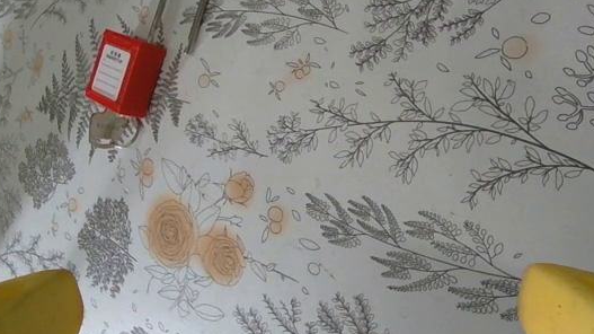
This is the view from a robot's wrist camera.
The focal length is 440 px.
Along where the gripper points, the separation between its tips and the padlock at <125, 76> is 17.5 cm.
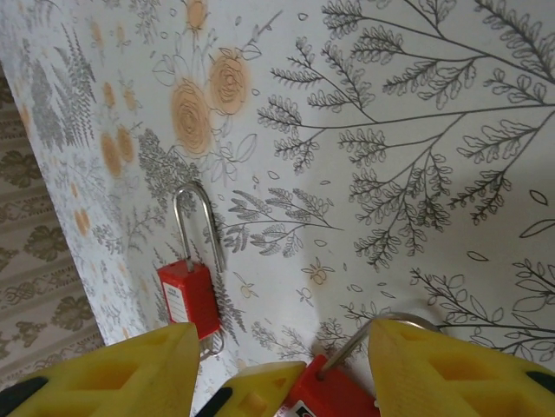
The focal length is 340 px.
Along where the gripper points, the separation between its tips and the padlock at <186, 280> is 10.7 cm.
